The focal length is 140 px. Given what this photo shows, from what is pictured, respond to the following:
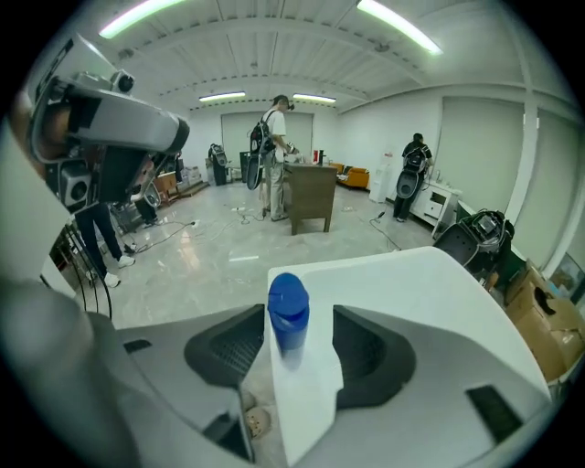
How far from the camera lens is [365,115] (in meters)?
3.134

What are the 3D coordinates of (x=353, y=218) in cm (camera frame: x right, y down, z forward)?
(98.9, -31.3, 216.1)

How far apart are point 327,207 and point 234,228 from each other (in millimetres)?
1259

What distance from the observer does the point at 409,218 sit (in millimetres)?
2289

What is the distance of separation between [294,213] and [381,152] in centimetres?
347.9

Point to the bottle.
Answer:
(288, 315)

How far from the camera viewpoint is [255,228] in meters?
1.832

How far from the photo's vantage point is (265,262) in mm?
1281

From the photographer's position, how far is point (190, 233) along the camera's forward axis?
1.700 meters

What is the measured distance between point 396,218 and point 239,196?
3.349m

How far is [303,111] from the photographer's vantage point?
4076 millimetres

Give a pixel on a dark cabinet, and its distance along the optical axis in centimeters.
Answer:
(311, 196), 143.0 centimeters

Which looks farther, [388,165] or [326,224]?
[388,165]

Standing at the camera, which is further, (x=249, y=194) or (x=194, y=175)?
(x=194, y=175)

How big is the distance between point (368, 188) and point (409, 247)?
3.026m

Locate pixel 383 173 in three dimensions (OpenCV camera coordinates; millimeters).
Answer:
(2040, -1446, 2645)

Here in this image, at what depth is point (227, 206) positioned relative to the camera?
2585 mm

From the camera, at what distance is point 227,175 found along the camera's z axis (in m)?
4.630

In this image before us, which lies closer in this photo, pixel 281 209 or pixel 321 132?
pixel 281 209
